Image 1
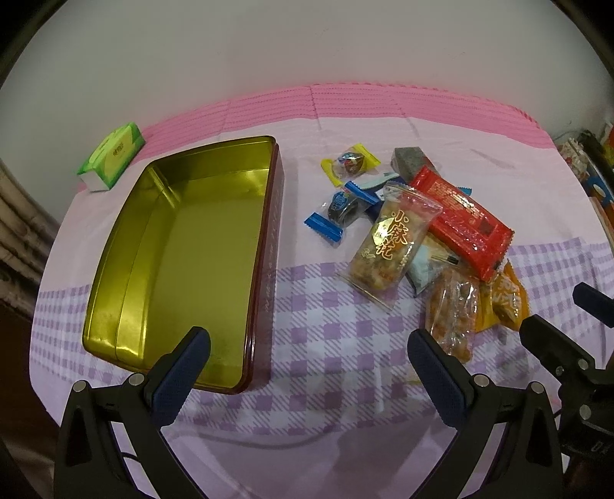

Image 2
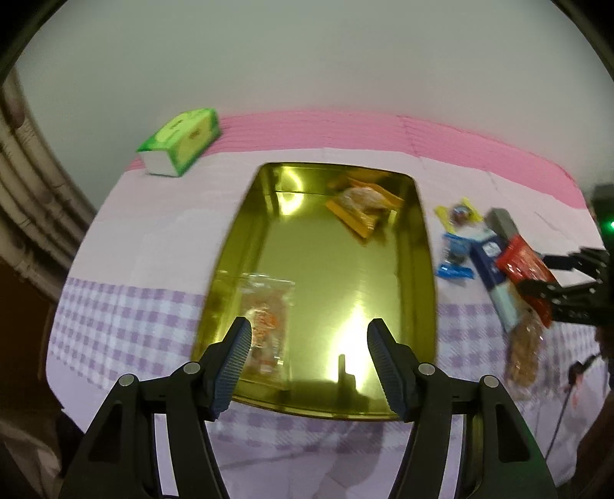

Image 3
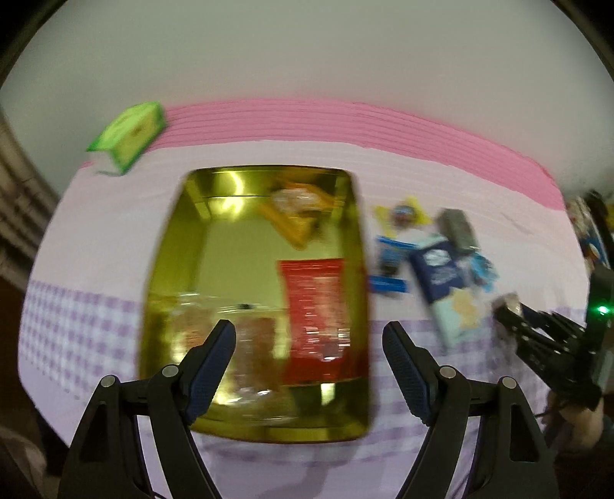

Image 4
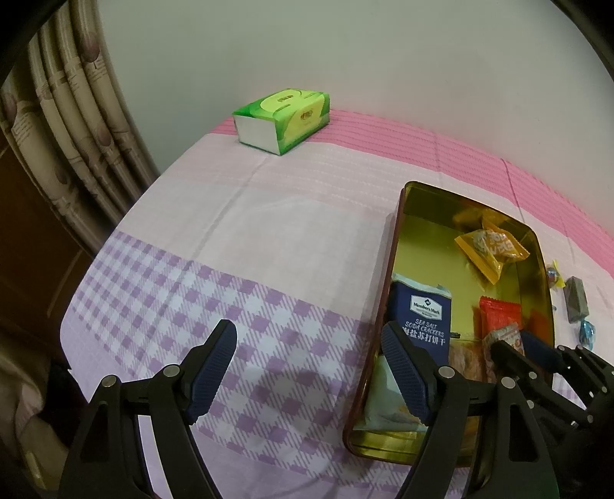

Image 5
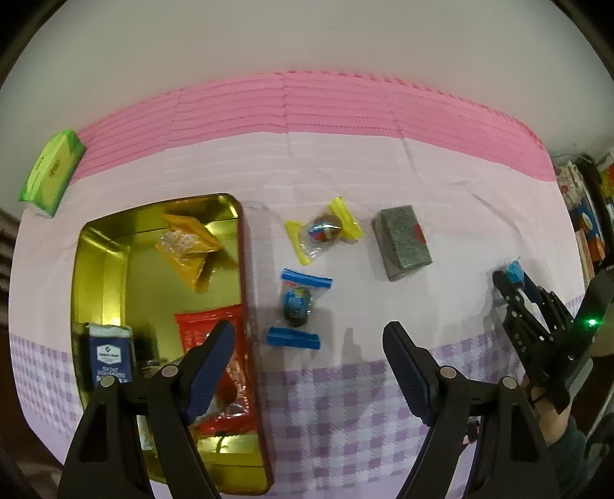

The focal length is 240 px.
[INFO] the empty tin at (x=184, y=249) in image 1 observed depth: 21.3 centimetres
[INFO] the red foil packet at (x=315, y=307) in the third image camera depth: 19.9 centimetres
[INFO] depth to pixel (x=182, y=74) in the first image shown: 31.0 centimetres
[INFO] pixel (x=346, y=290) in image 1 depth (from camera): 19.4 centimetres
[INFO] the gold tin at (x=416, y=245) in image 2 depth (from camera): 21.6 centimetres
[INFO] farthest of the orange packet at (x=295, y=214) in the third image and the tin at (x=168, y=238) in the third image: The orange packet
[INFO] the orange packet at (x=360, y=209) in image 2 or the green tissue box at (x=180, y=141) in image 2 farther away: The green tissue box
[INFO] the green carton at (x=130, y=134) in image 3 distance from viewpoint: 25.5 centimetres
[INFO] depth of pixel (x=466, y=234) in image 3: 22.9 centimetres
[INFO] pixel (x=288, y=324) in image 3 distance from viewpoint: 19.2 centimetres
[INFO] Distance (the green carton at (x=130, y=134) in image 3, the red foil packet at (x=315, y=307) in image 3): 37.7 centimetres
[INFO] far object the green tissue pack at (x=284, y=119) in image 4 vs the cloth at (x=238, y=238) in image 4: The green tissue pack
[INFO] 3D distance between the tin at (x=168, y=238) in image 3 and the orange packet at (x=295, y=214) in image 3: 12.4 centimetres
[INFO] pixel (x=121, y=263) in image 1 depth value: 18.5 centimetres
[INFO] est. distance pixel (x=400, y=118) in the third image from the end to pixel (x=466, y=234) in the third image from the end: 26.9 centimetres
